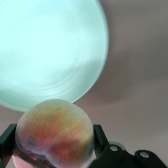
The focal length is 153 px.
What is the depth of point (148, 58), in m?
0.250
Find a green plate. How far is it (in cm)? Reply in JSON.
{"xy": [30, 38], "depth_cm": 24.2}
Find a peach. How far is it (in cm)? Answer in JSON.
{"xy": [53, 135], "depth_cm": 11.5}
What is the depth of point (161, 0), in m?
0.216
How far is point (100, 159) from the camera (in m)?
0.091
